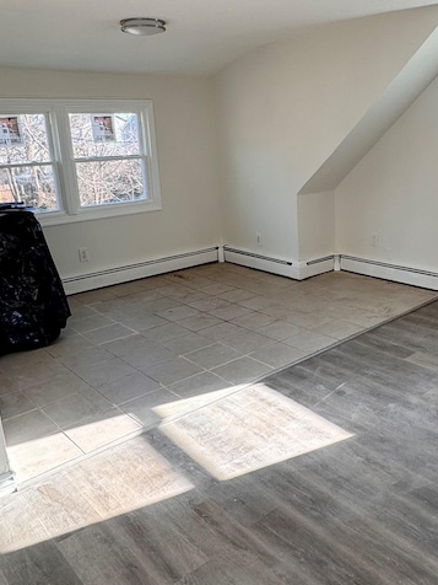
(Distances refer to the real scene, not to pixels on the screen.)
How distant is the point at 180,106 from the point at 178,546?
440 centimetres

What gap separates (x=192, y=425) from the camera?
2.67 meters

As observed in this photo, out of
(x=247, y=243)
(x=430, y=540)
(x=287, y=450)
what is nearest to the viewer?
(x=430, y=540)

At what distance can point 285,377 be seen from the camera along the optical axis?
3.07 m

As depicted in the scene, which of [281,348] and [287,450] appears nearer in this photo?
[287,450]

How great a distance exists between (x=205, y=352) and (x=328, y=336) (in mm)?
899

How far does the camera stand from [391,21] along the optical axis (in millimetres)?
3418

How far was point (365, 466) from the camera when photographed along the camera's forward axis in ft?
7.26

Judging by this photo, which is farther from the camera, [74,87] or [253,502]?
[74,87]

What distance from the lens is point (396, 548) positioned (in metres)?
1.78

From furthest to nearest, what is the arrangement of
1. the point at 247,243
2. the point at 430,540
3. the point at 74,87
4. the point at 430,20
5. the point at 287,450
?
1. the point at 247,243
2. the point at 74,87
3. the point at 430,20
4. the point at 287,450
5. the point at 430,540

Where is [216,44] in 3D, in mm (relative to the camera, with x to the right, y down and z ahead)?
(-7, -2149, 4237)

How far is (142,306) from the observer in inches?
179

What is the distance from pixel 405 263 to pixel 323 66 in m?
1.94

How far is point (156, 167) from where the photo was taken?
5.22 metres

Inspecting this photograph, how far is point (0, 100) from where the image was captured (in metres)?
4.32

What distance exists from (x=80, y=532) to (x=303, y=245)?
3.44m

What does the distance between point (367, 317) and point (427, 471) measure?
1.86m

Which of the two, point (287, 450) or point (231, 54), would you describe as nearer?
point (287, 450)

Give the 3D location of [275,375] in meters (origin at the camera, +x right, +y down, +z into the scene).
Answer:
(0.37, 0.52, 3.12)

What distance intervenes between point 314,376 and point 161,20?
2.59 m

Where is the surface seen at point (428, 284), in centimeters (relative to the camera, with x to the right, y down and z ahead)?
(195, -8, 437)

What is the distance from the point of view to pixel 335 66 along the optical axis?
155 inches
